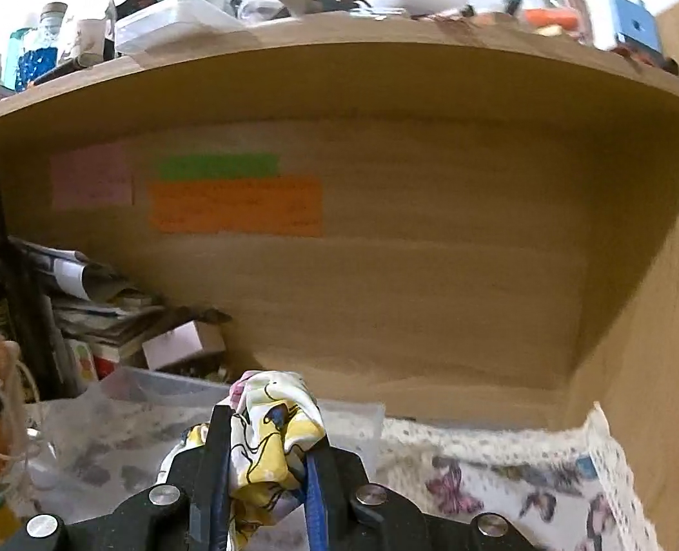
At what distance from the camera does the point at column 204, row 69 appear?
Approximately 23 cm.
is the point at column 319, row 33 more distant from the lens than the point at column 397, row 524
yes
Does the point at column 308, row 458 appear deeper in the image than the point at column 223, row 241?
no
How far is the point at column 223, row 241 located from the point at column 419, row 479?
Close to 33 cm.
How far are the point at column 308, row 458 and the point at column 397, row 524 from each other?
Somewhere around 3 cm.
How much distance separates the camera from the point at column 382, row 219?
Somewhere near 43 cm.
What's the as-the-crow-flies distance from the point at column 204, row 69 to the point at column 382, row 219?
It's about 25 cm.
